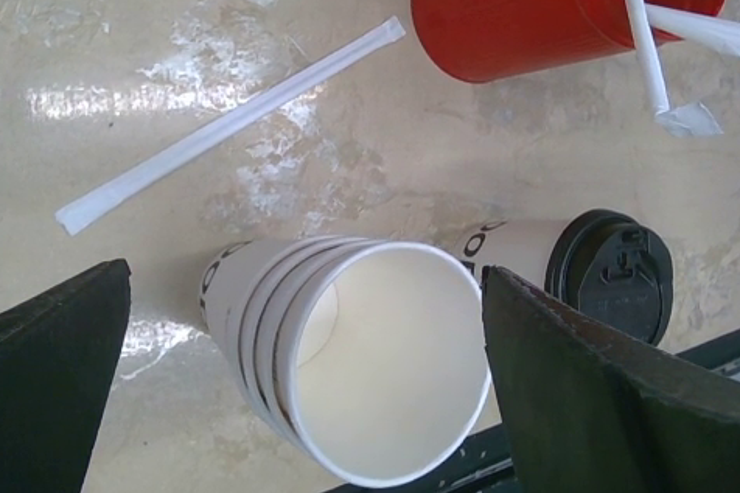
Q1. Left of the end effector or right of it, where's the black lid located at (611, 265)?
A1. right

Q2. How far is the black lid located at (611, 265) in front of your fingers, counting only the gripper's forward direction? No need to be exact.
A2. 10 cm

